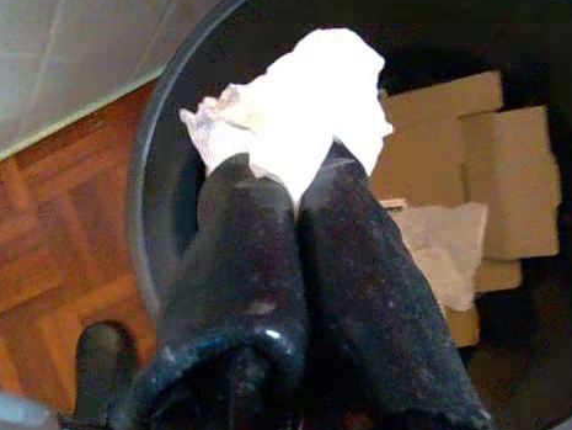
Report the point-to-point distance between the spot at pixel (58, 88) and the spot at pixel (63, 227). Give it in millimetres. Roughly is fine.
172
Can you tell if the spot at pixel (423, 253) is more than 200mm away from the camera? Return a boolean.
true
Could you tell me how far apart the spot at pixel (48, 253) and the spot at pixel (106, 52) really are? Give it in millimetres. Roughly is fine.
260
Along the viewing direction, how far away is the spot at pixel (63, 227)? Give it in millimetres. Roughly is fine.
600
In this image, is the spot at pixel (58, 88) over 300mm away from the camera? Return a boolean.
true
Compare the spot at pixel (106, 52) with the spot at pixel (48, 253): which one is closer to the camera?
spot at pixel (106, 52)
